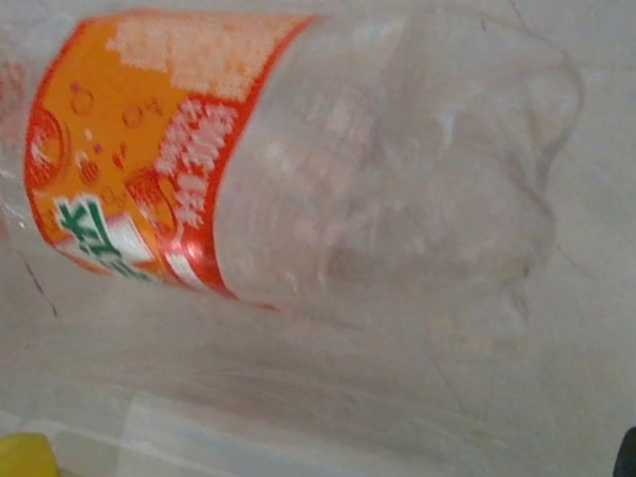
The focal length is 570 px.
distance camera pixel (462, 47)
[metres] 0.092 m
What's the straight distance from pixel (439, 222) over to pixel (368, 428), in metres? 0.071 m
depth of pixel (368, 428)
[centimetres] 13.5 cm
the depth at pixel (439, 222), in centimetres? 8.3 cm
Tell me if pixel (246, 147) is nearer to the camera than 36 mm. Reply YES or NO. NO
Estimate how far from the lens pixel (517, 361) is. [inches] 5.1 in
